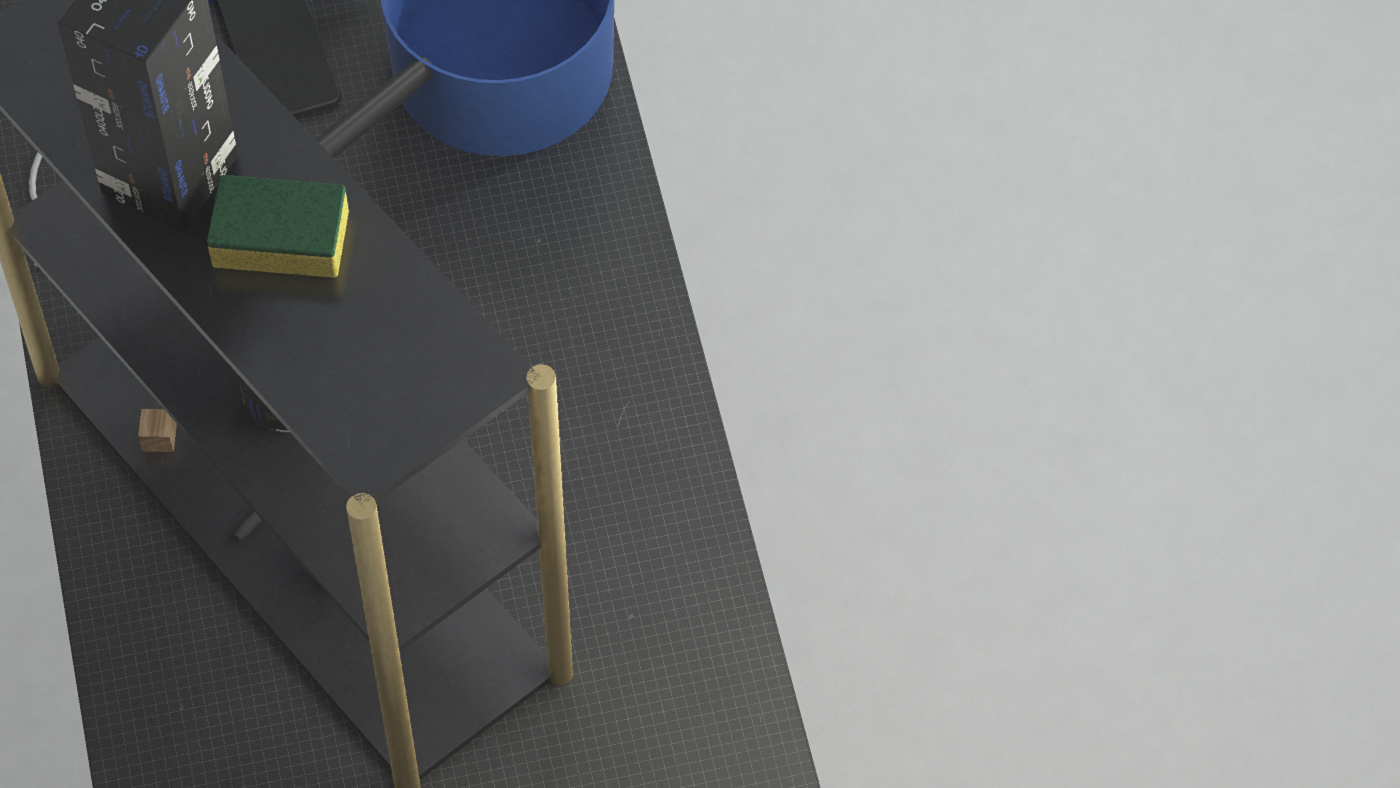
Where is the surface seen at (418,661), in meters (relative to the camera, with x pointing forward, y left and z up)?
(2.810, 0.224, -0.213)

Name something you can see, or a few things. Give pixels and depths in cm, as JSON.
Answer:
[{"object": "cube", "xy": [157, 431], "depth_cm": 288.3}]

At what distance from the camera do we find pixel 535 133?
3.037 metres

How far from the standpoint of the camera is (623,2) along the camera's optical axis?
13.621ft

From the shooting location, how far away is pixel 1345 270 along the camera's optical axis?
13.043ft

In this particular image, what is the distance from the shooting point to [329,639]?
2819mm

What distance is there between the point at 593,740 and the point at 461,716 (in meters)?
0.106

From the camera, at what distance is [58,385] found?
9.638ft

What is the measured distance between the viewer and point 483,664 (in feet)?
9.217

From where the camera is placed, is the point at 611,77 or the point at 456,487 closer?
the point at 456,487

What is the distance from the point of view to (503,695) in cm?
279.6

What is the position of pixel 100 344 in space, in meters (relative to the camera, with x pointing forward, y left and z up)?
(2.953, 0.502, 0.041)

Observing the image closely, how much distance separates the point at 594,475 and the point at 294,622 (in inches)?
10.86

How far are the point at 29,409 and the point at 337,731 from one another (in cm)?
120.2

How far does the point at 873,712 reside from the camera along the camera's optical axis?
3.703m

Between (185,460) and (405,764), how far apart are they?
0.361 m

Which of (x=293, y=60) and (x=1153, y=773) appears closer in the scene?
(x=293, y=60)

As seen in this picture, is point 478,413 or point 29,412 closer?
point 478,413
